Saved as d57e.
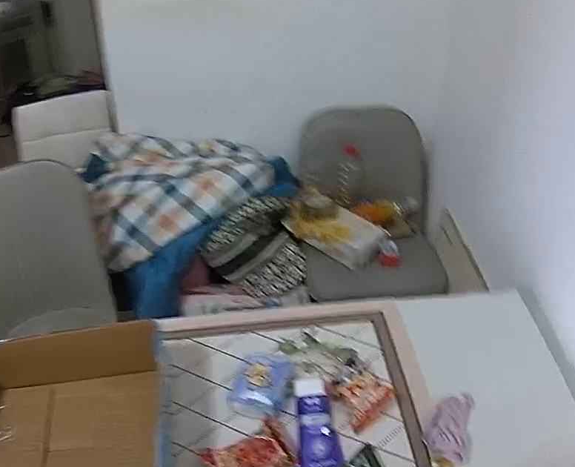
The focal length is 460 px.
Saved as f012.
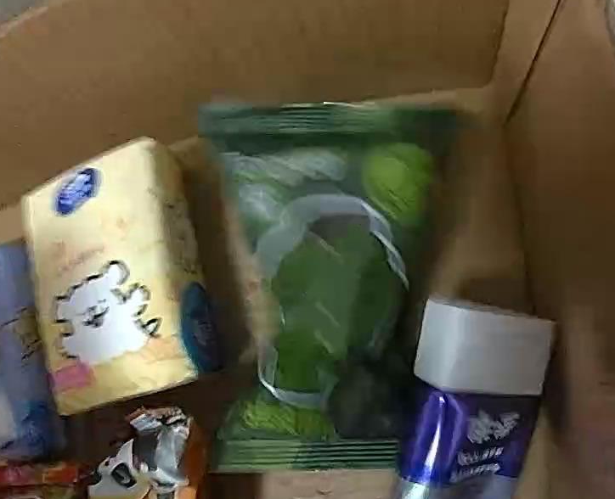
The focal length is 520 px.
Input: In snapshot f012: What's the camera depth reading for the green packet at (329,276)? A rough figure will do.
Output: 6 inches
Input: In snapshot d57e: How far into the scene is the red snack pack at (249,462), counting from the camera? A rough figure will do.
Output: 20 inches
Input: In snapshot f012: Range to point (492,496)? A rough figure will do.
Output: 6 inches
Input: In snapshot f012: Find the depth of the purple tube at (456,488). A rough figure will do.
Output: 6 inches
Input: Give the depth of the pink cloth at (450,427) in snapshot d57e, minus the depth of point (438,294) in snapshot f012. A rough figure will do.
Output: 15 inches
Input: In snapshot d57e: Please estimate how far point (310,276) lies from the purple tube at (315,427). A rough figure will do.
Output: 28 inches
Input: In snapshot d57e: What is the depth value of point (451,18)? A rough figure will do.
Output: 47 inches
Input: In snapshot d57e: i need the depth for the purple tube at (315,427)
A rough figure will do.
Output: 22 inches
